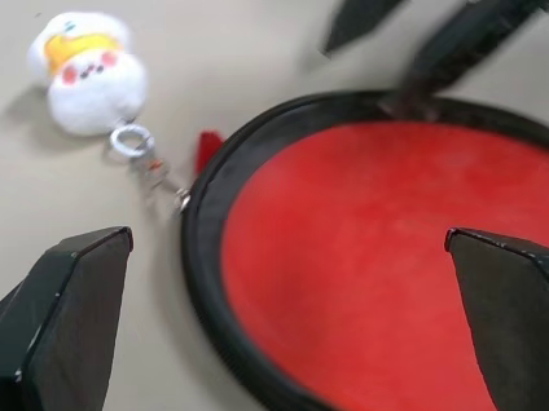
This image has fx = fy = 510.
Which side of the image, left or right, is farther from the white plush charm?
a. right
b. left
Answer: a. right
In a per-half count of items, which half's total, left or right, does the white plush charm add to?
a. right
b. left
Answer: b. left
